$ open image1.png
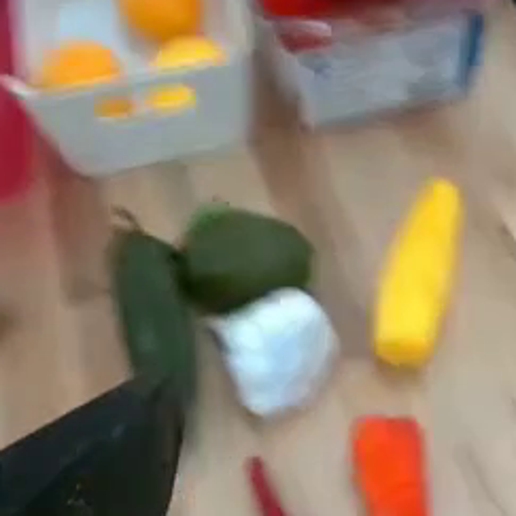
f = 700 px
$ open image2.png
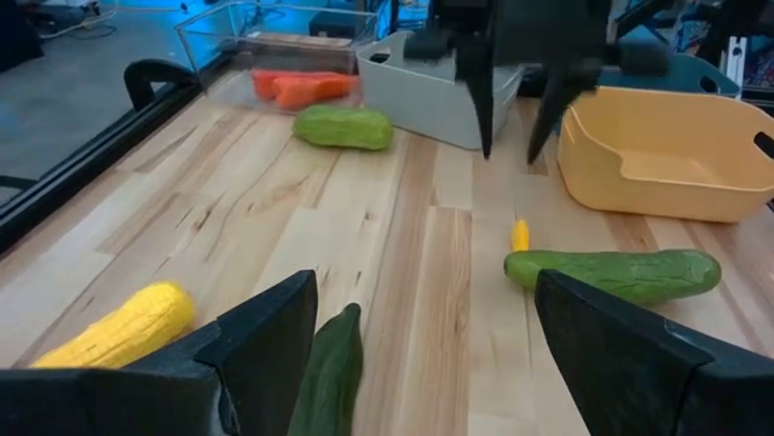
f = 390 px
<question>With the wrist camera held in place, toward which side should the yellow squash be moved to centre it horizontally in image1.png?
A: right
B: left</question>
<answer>B</answer>
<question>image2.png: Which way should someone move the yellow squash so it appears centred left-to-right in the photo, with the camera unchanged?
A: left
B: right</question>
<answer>B</answer>
